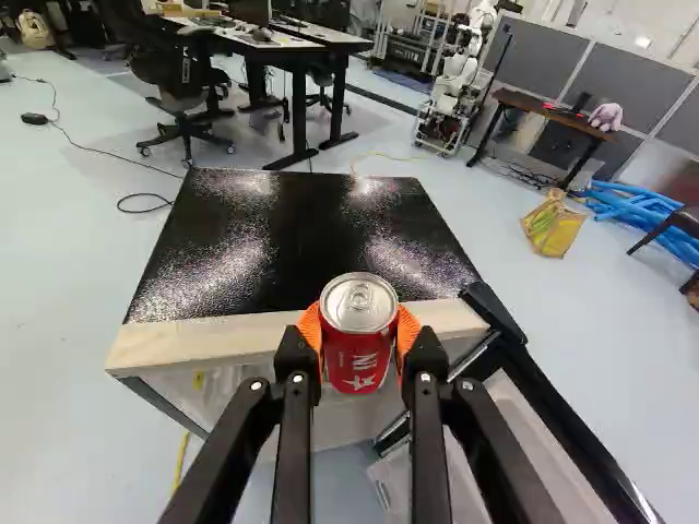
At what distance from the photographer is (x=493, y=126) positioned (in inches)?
102.30

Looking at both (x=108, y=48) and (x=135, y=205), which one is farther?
(x=108, y=48)

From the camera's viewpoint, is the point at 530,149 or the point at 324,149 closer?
the point at 324,149

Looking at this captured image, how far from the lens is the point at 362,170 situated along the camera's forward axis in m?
2.285

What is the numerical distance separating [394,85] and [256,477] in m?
5.312

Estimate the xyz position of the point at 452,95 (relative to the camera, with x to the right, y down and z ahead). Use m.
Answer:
(0.904, -1.709, 2.506)

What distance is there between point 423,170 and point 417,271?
2.368m

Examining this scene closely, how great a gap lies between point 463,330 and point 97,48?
5.869m

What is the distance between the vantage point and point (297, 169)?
210.7 cm

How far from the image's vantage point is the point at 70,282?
3.641 ft

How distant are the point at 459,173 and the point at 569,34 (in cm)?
150.5

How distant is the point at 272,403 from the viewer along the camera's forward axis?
0.119 m

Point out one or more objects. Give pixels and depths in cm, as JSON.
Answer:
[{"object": "red can", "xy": [359, 354], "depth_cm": 18.4}]

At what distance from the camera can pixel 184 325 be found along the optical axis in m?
0.283

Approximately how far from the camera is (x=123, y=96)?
2.485m

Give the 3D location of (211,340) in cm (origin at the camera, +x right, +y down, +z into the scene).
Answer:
(-15.7, 7.2, 27.7)

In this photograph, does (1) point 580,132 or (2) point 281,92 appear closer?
(1) point 580,132

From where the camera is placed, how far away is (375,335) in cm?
17.3
